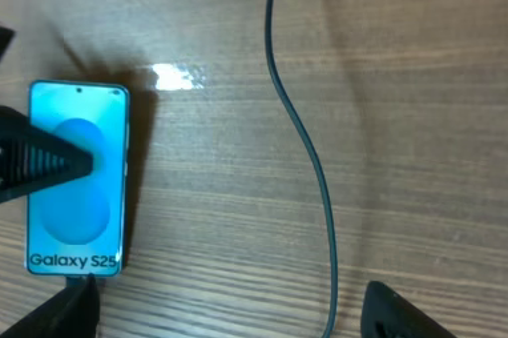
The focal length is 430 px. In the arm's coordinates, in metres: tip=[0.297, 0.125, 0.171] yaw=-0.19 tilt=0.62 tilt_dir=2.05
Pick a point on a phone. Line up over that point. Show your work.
Phone: pixel (79, 109)
Going straight down, the gripper lands at: (353, 214)
Error right in the image ≈ -0.179 m
Error up in the image ≈ 0.066 m
Image right, in the arm's axes = (cos(yaw), sin(yaw)) = (cos(-0.19), sin(-0.19)) = (0.982, -0.189)
Image up, in the arm's axes = (-sin(yaw), cos(yaw)) = (0.189, 0.982)
Move = error right × image right + error up × image up = -0.179 × (0.982, -0.189) + 0.066 × (0.189, 0.982) = (-0.163, 0.099) m
Target = tip + move = (0.297, 0.125) + (-0.163, 0.099) = (0.134, 0.224) m
Distance to move = √((-0.163)² + 0.099²) = 0.191 m
Lined up already (within 0.02 m)? 0.191 ≥ 0.02, so no
